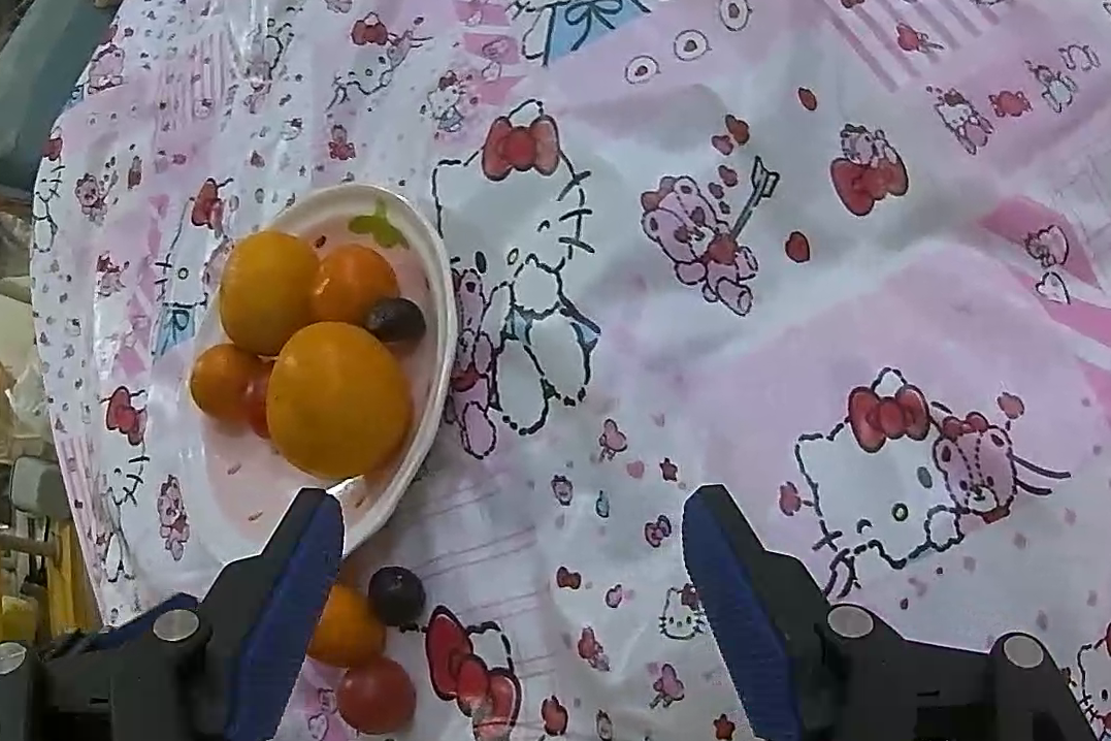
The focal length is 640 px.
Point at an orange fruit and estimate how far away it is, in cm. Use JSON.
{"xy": [339, 396], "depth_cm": 23.6}
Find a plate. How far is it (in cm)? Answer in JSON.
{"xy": [248, 476], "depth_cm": 31.3}
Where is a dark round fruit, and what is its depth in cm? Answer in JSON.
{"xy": [396, 597], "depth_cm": 22.8}
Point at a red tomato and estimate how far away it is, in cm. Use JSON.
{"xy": [373, 695], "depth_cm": 21.5}
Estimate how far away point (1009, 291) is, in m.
0.142
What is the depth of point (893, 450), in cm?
14.9
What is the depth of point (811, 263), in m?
0.191
